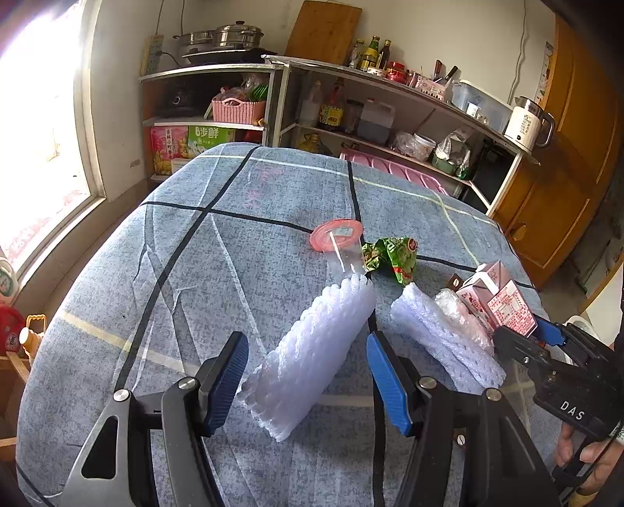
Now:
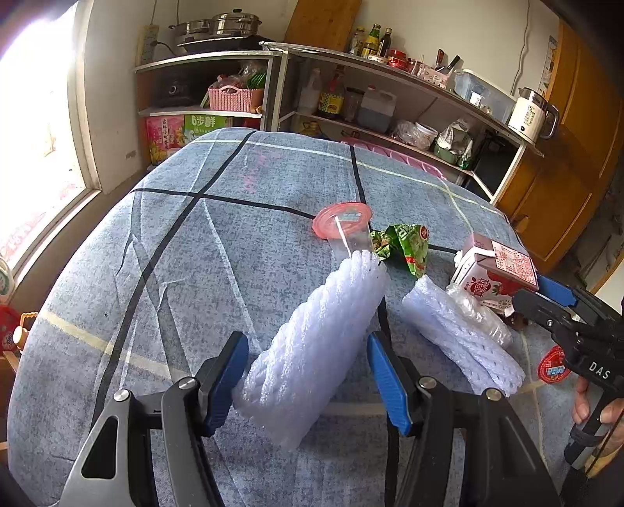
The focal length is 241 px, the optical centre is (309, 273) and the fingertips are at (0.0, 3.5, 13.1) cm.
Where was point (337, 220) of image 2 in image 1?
[332, 235]
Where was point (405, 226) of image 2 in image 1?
[393, 239]
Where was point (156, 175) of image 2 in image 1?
[165, 189]
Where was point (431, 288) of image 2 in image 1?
[417, 293]
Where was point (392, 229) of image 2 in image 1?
[381, 243]
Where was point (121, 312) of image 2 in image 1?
[138, 314]
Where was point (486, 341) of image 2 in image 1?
[467, 341]
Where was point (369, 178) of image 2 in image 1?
[364, 193]
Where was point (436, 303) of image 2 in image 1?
[422, 307]
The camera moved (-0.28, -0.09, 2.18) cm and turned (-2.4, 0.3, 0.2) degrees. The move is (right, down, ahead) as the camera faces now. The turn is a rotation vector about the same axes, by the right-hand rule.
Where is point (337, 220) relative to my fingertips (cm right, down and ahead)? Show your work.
Match in image 1: (332, 235)
Lens distortion: small
Corrected for the turn = (332, 235) rotated by (2.4, -0.3, -0.2) degrees = (331, 225)
Shift in x = 331 - 337 = -6 px, too small to triangulate
Depth by eye ~ 16.8 cm
Right of the camera = (x - centre x) * depth / focal length = (337 - 309) * 16.8 / 241 = 2.0 cm
Down from the camera = (y - centre y) * depth / focal length = (220 - 273) * 16.8 / 241 = -3.7 cm
Offset = (right, down, depth) - fingertips = (2.0, -3.7, 16.8) - (0.0, 3.5, 13.1) = (2.0, -7.2, 3.7) cm
Is that point where the fingertips would close? no
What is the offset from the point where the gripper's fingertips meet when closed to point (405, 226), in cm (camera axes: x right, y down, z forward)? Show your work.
Match in image 1: (393, 239)
Lens distortion: too large to triangulate
Depth by eye ~ 17.4 cm
Right of the camera ~ 7.4 cm
Down from the camera ~ -3.7 cm
Offset = (right, down, depth) - fingertips = (7.4, -3.7, 17.4) - (0.0, 3.5, 13.1) = (7.4, -7.2, 4.3) cm
Is that point where the fingertips would close? no
